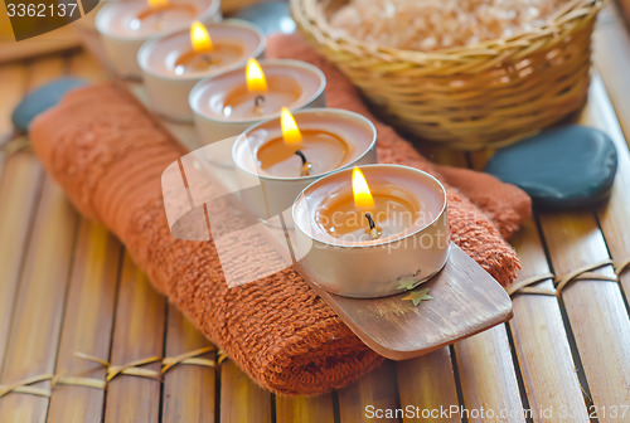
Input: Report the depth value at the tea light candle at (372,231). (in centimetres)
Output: 30.4
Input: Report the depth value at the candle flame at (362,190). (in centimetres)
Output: 30.9
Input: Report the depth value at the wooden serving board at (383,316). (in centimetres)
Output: 29.8
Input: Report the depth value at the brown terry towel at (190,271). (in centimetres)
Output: 34.2
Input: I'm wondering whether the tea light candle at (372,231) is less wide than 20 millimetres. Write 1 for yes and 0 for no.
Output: 0
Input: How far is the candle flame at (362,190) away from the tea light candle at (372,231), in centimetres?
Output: 1.2
